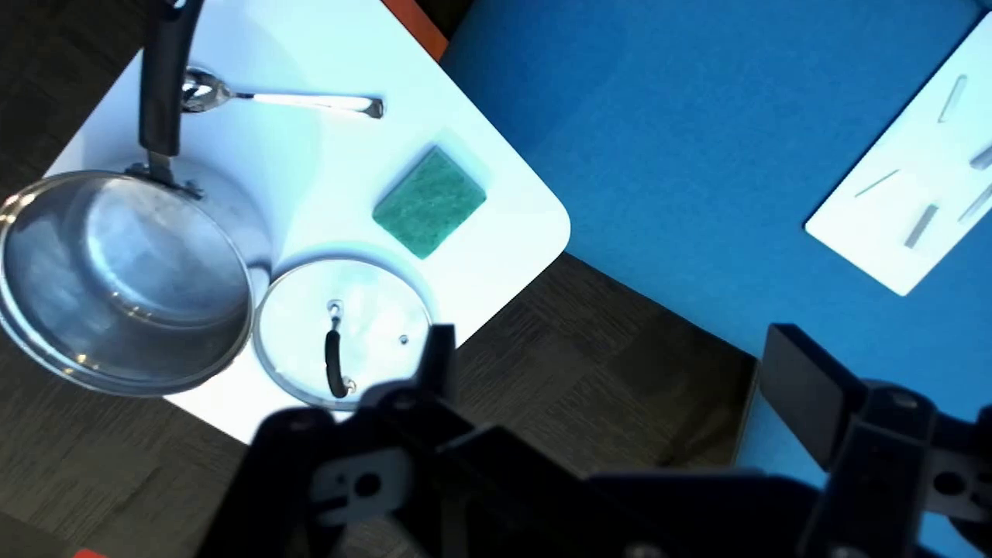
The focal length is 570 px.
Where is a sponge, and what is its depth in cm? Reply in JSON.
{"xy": [435, 196], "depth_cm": 47.7}
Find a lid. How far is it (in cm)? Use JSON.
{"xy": [339, 295], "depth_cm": 52.6}
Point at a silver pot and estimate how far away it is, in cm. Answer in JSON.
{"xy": [136, 249], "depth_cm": 47.6}
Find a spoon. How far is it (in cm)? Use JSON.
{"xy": [208, 91], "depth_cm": 43.5}
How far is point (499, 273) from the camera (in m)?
0.55
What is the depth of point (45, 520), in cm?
136.9
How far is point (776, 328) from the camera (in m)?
0.15
